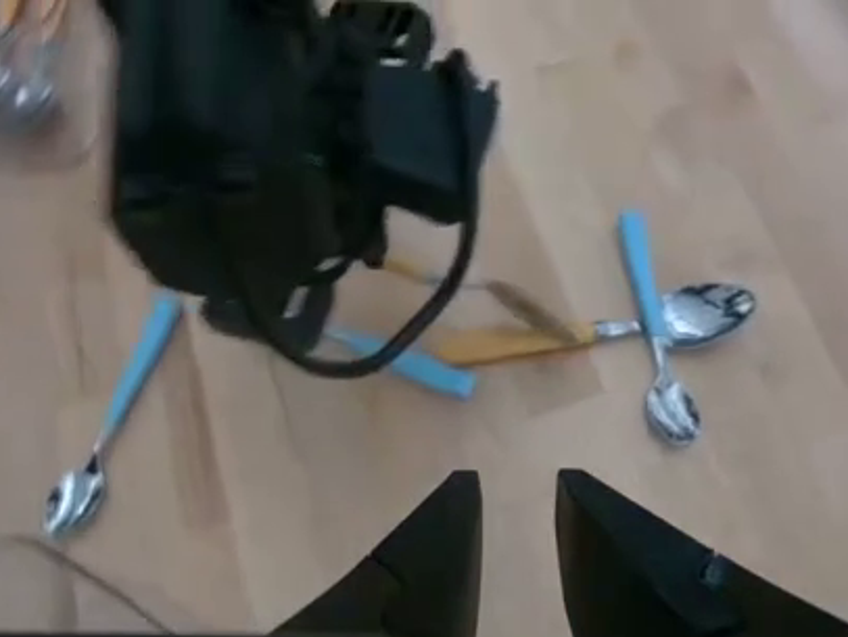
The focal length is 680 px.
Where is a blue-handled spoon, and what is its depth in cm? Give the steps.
Pixel: (78, 493)
Edge pixels: (54, 537), (181, 309)
Apparent size = √((181 − 54)² + (537 − 309)²) = 261 px
Real size ≈ 15.5 cm
Depth = focal length × real size / apparent size = 680 × 15.5 / 261 = 40.4 cm
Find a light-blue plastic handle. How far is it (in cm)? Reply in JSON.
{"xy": [636, 232], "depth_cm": 43.7}
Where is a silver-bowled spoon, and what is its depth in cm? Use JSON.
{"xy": [671, 408], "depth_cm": 39.4}
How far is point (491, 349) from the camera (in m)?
0.420
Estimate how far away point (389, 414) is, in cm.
40.9
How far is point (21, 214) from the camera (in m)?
0.469
